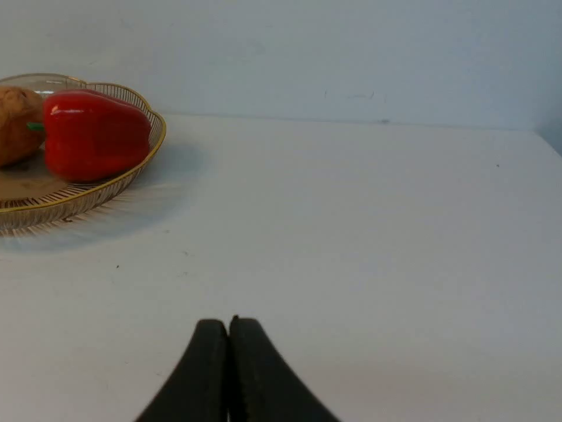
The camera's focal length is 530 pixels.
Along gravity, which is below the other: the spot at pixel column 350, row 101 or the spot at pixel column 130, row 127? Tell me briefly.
It's the spot at pixel column 350, row 101.

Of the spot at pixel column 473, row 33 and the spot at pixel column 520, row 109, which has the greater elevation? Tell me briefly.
It's the spot at pixel column 473, row 33.

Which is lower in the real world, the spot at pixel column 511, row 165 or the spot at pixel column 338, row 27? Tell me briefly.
The spot at pixel column 511, row 165 is lower.

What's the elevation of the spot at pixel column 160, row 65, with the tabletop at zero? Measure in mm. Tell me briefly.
It's 53 millimeters up.

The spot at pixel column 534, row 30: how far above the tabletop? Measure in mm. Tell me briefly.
Its height is 108 millimeters.

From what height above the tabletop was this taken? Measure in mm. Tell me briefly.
The camera is at 229 millimeters.

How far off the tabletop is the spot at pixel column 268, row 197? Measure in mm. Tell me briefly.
Its height is 0 millimeters.

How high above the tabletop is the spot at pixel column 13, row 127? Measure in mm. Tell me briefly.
It's 46 millimeters up.

